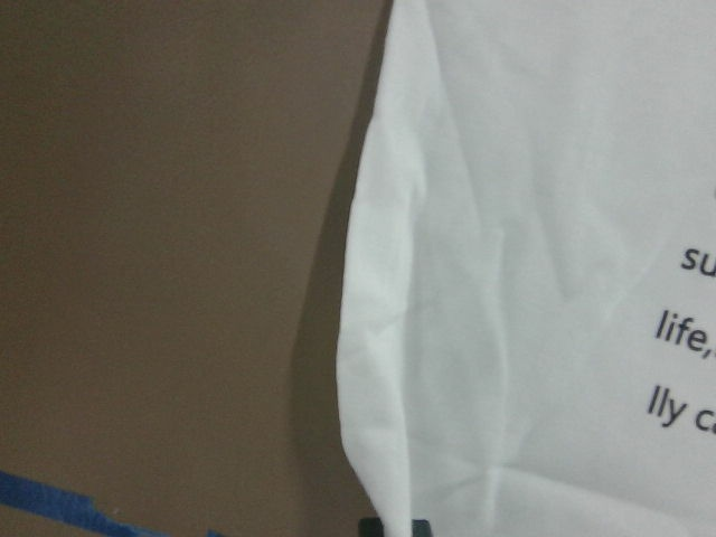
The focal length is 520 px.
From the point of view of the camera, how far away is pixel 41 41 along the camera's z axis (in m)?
0.157

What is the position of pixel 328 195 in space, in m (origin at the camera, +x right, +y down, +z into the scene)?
(-0.009, -0.024, 0.160)

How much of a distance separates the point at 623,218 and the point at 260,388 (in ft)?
0.411

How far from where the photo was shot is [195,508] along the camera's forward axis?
162 mm

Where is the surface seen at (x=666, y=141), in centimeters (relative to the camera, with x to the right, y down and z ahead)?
(9.6, -4.1, 16.2)

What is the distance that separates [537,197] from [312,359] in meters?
0.086

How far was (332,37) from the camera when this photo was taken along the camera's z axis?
0.158 meters

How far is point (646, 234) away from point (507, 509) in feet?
0.318

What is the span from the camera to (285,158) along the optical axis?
0.160 metres

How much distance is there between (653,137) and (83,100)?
0.176 meters

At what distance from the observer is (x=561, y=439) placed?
16.3 centimetres

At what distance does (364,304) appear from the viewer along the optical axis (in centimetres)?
16.0

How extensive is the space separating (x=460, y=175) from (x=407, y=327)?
5.0cm

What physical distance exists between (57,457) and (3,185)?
0.085 m

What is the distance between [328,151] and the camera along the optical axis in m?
0.160

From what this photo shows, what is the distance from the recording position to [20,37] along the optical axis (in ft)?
0.515

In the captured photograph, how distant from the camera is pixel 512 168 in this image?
162 millimetres

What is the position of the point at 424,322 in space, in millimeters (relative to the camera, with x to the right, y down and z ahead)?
(21, 16, 163)
